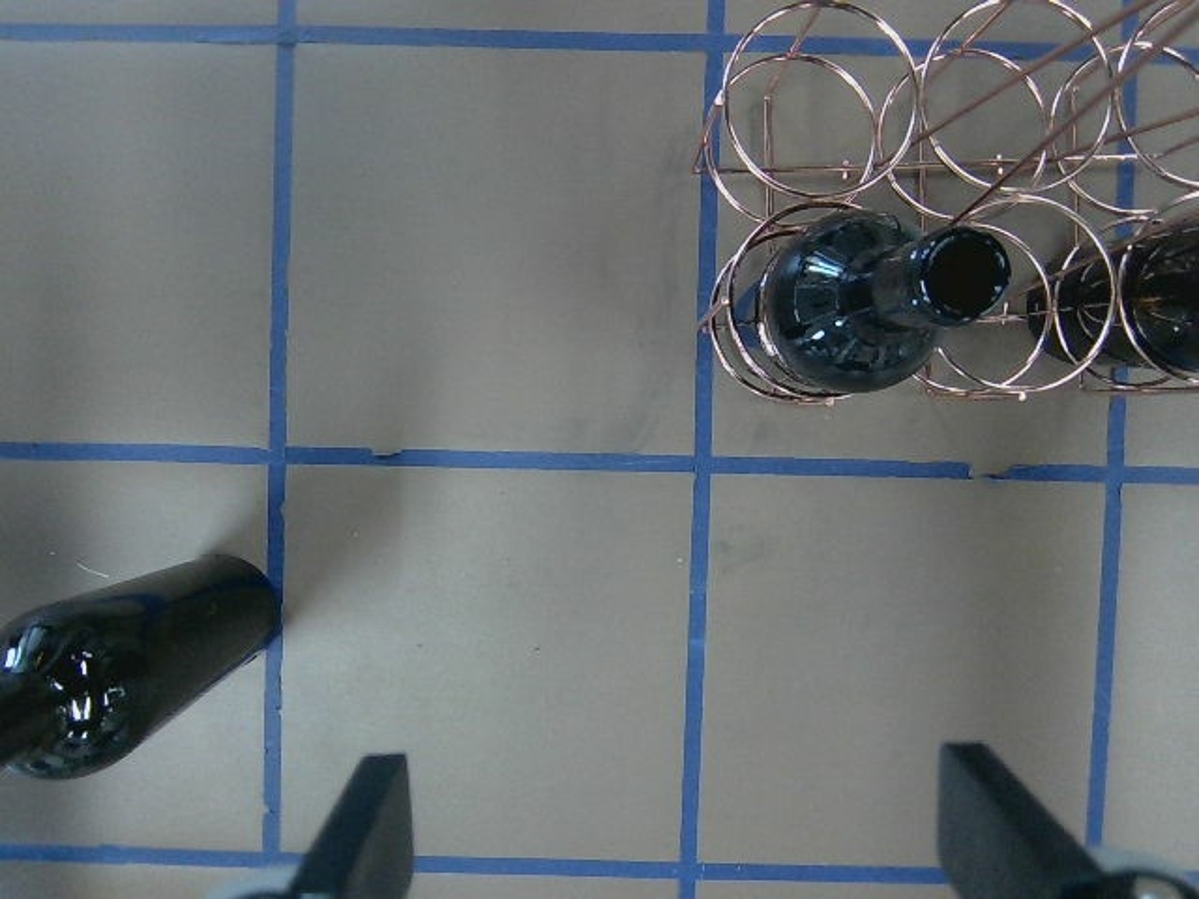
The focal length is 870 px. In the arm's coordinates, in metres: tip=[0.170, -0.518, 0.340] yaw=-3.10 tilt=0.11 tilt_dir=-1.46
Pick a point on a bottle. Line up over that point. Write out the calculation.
Bottle: at (98, 665)
Spot straight below the gripper: (632, 560)
Offset right in the picture ≈ -0.215 m
Offset up in the picture ≈ -0.020 m
Picture right, in the arm's axes = (cos(yaw), sin(yaw)) = (cos(-3.10), sin(-3.10)) = (-0.999, -0.042)
Picture up, in the arm's axes = (-sin(yaw), cos(yaw)) = (0.042, -0.999)
Move = offset right × picture right + offset up × picture up = -0.215 × (-0.999, -0.042) + (-0.020) × (0.042, -0.999) = (0.214, 0.029) m
Target = tip + move = (0.170, -0.518) + (0.214, 0.029) = (0.384, -0.489) m
Distance to move = √(0.214² + 0.029²) = 0.216 m
Lined up before the move (within 0.02 m)? 0.216 ≥ 0.02, so no
